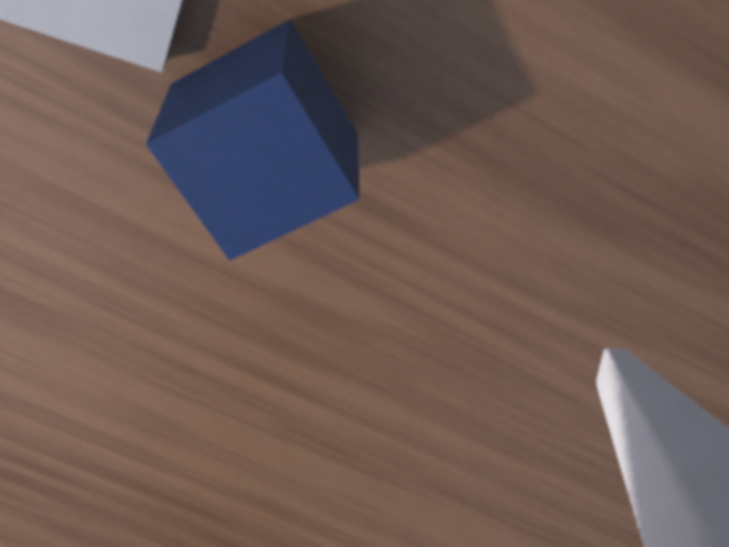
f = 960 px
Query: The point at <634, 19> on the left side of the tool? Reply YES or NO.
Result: NO
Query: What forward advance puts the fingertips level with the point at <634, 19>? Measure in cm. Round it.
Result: Roughly 14 cm ahead of the tips.
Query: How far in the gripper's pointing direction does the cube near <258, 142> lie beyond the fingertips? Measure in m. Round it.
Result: Approx. 0.10 m.
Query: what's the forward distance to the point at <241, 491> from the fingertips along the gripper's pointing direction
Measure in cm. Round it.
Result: 14 cm or so.
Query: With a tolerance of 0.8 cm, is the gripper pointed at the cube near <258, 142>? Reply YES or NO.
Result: NO
